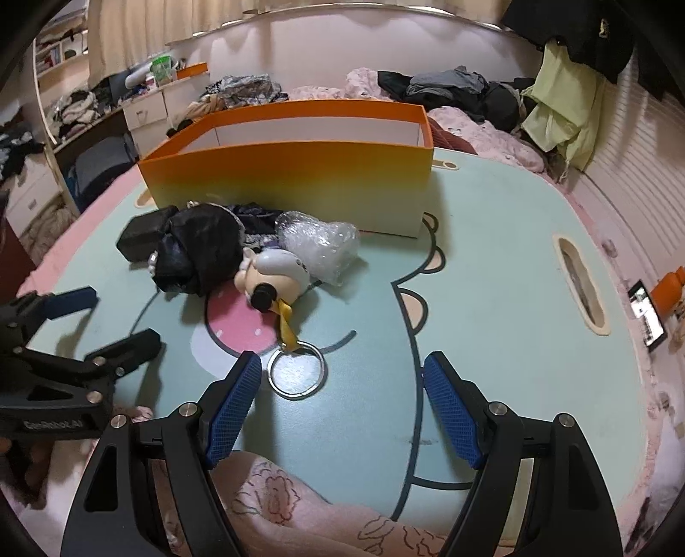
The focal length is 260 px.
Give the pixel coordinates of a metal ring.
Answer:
(296,373)

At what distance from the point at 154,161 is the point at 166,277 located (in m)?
0.117

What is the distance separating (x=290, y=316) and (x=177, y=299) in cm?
8.9

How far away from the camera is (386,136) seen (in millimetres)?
228

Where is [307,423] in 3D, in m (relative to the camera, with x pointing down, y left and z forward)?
(0.058, 0.013, 0.103)

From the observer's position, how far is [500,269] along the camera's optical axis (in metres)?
0.158

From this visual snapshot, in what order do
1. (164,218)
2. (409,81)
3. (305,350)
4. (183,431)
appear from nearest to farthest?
(183,431) → (305,350) → (164,218) → (409,81)

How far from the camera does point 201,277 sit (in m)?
0.141

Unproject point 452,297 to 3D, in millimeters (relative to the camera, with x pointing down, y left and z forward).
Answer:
(6, -67, 144)

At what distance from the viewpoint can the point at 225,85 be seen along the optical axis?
36.98 inches

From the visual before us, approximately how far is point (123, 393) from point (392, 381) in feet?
0.523

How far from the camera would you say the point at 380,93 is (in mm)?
793

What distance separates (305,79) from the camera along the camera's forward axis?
1.058 m

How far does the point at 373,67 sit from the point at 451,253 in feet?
4.189

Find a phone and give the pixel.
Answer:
(647,319)

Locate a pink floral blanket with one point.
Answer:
(278, 506)

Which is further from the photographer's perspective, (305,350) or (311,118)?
(311,118)

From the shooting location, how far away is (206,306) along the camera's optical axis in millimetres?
154

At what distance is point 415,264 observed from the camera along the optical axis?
6.37 inches

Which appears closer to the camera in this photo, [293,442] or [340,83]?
[293,442]
